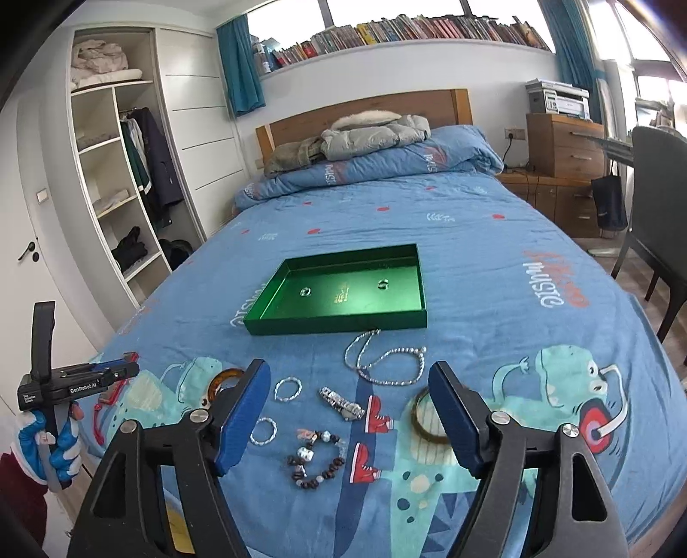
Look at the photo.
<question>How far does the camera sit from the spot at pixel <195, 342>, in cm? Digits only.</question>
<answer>46.4</answer>
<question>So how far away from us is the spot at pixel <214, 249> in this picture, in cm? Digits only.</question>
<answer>95.9</answer>
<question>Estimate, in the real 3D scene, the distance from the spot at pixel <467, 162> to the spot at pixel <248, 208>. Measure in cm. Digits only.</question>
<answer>130.5</answer>
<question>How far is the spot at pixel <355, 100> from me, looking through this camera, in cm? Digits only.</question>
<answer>147.4</answer>
